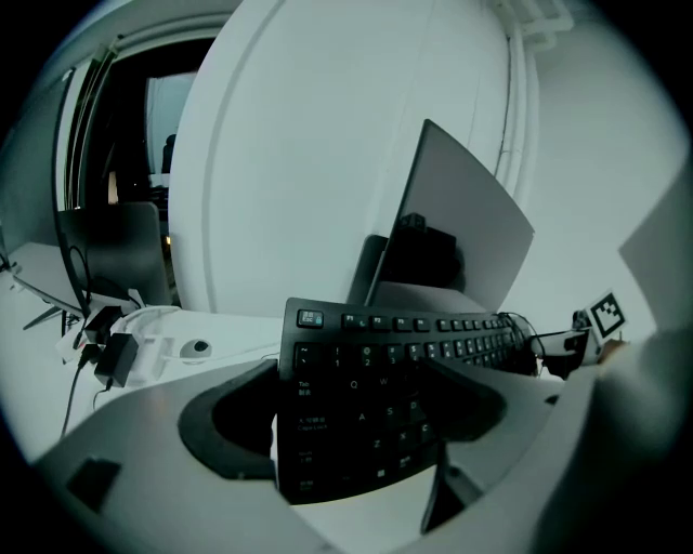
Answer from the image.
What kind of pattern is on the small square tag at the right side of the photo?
It has a blocky black-and-white marker pattern, a bit like a simple QR code.
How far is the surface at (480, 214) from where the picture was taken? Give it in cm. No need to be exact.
28 cm
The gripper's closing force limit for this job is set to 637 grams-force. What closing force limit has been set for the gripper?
The limit is set to 637 grams-force.
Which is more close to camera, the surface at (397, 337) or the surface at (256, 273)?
The surface at (397, 337)
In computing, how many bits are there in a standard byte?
Eight bits
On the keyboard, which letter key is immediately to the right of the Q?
The W key
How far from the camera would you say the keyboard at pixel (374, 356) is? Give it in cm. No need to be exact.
11 cm
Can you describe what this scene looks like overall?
A fisheye view shows a gripper's dark fingers around a black object with rows of labelled keys, above a white surface. Behind it are a dark, reflective screen and a white wall with pipes. Small black boxes and cables sit on the left, near a dark opening in the wall.
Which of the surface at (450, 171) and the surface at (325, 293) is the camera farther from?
The surface at (325, 293)
